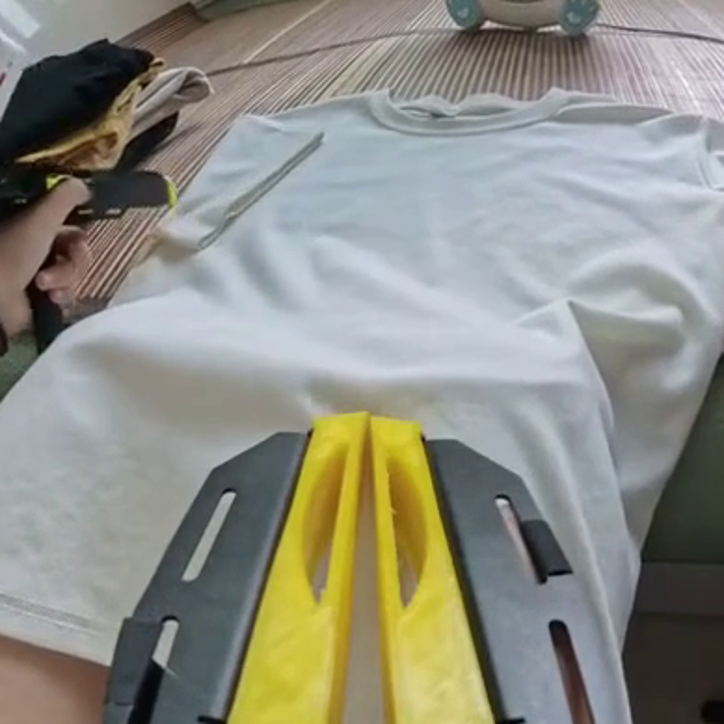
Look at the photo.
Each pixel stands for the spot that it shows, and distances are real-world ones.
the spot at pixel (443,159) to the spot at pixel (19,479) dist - 42 cm
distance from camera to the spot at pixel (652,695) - 52 cm
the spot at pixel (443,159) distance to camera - 46 cm
